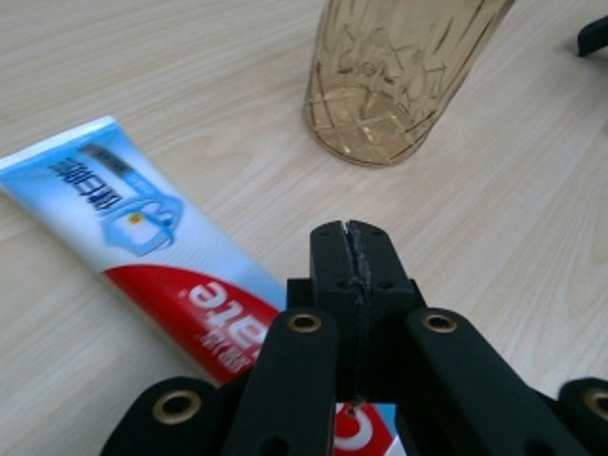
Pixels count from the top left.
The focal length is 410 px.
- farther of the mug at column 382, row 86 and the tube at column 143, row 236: The mug
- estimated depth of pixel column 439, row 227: 21.1 cm
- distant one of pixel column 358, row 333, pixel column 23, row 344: Pixel column 23, row 344
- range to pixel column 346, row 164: 22.3 cm
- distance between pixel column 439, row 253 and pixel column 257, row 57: 16.2 cm
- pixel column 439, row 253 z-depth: 20.2 cm
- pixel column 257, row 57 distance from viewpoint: 25.7 cm
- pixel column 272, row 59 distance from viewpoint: 25.9 cm
